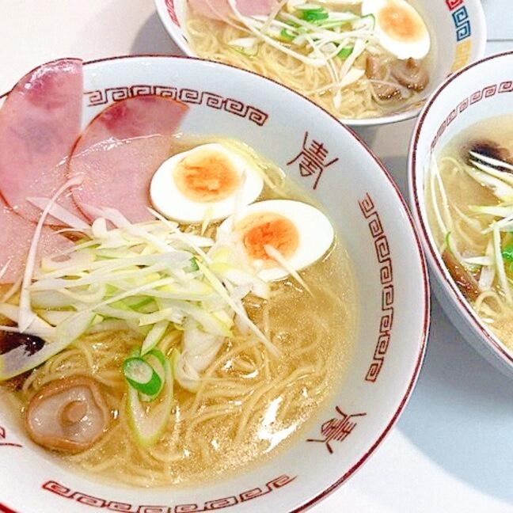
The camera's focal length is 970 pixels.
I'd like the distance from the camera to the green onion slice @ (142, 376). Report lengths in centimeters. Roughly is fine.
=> 42 centimeters
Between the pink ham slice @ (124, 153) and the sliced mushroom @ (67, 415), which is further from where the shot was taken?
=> the pink ham slice
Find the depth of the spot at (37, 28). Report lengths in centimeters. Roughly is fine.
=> 58 centimeters
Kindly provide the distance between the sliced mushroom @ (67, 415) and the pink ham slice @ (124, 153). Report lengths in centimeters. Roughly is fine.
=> 16 centimeters
